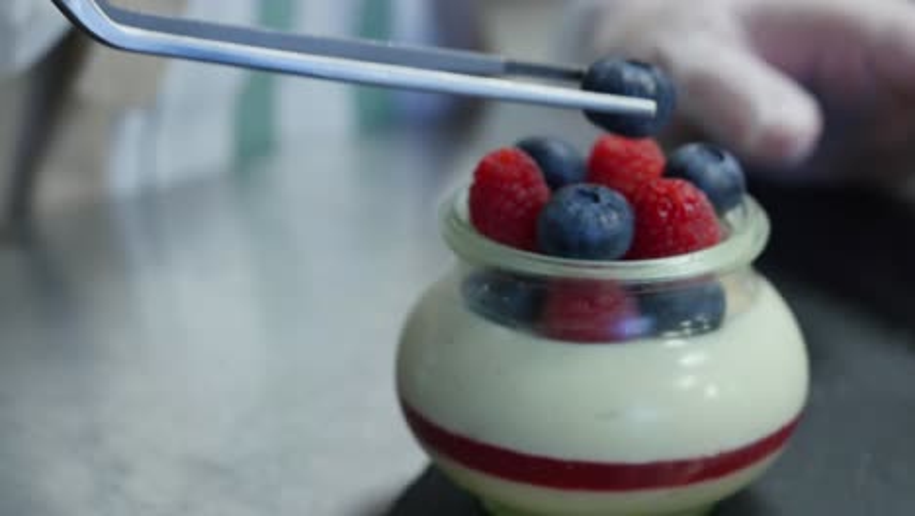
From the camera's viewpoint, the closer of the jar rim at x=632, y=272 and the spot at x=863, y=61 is the jar rim at x=632, y=272.
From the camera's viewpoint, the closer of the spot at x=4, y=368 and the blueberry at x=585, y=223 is the blueberry at x=585, y=223.
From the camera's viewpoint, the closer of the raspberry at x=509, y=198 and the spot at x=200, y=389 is the raspberry at x=509, y=198.
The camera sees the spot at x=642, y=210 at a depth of 41.7 cm.
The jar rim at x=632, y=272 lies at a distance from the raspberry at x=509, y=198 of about 2.9 cm.
